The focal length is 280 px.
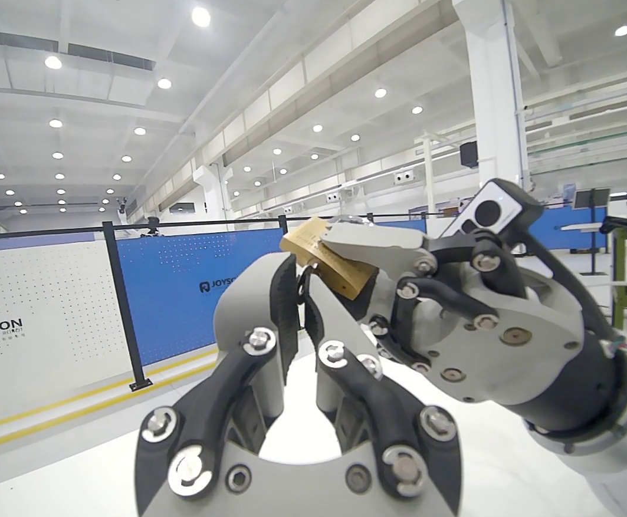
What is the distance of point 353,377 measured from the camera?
0.08m

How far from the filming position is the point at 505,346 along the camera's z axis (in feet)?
0.42

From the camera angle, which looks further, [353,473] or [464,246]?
[464,246]

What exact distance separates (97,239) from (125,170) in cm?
659.6

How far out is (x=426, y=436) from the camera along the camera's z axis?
0.221ft

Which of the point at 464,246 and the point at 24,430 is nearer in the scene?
the point at 464,246

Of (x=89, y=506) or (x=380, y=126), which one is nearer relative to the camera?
(x=89, y=506)

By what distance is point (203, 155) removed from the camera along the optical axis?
21.739 ft

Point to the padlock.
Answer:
[328, 254]

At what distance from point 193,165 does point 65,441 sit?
6.56m

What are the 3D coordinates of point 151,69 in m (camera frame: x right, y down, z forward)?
(-2.705, -3.172, 4.719)

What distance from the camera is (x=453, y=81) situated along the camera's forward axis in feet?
17.49

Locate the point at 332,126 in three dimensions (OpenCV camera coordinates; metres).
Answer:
(0.412, -2.887, 6.362)

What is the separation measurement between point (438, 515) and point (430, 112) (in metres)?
7.10

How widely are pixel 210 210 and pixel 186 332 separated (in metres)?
5.86

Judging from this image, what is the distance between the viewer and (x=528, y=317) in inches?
4.75

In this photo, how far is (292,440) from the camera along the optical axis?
363 mm

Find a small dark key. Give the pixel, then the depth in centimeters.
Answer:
(307, 273), 14.3 centimeters

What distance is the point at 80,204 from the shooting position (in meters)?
6.84
